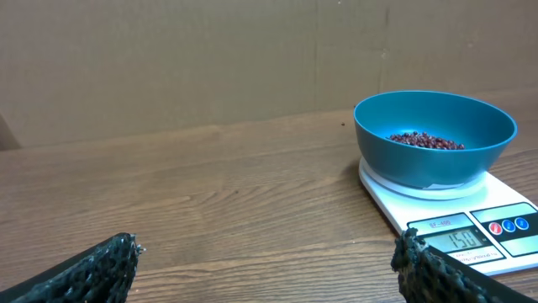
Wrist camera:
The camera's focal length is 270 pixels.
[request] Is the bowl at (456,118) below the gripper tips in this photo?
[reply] no
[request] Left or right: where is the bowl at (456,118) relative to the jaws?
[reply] right
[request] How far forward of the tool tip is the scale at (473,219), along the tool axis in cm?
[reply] 15.6
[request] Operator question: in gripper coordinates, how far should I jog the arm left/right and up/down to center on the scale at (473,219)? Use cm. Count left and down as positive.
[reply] (-21.6, 11.7)
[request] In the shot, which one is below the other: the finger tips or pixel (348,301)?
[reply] pixel (348,301)
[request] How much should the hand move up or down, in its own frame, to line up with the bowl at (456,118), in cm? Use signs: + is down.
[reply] 4.7
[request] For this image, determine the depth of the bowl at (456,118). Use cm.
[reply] 36.5
